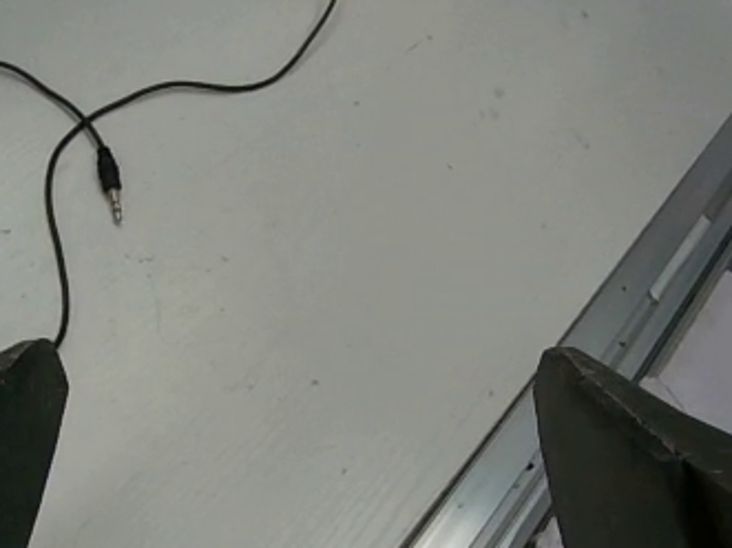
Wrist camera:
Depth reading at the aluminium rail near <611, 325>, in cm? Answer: 43.6 cm
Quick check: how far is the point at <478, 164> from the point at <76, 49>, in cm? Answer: 20.3 cm
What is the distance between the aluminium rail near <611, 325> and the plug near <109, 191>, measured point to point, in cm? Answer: 24.9 cm
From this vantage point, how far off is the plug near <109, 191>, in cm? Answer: 36.0 cm
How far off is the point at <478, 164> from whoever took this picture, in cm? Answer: 44.6 cm
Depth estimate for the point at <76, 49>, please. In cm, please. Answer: 38.7 cm
